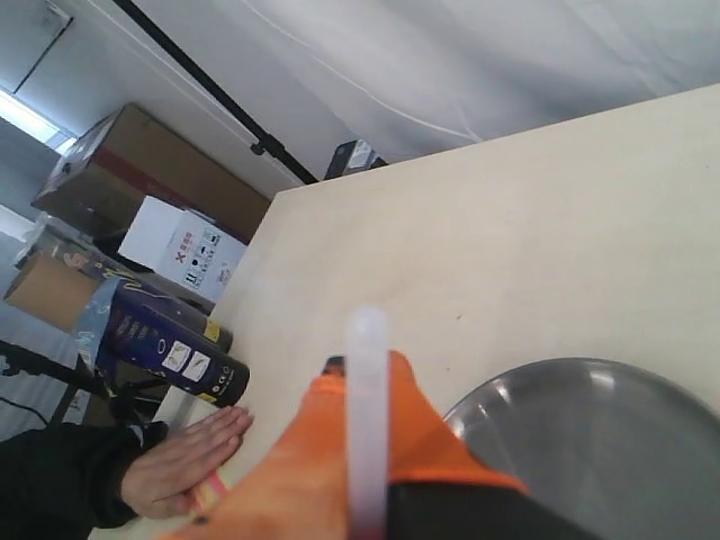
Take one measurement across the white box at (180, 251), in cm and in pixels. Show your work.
True size ~ 20.2 cm
Edge pixels: (166, 278), (199, 216)
Size in pixels = sqrt((199 - 166)**2 + (278 - 216)**2) = 70 px
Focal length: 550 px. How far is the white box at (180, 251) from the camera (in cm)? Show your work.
Depth = focal length * true size / size in pixels = 550 * 20.2 / 70 = 158.7 cm
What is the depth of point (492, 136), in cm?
74.5
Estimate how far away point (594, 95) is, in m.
0.62
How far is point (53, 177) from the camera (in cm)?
198.9
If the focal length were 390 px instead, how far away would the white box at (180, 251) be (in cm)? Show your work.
Depth = focal length * true size / size in pixels = 390 * 20.2 / 70 = 112.5 cm
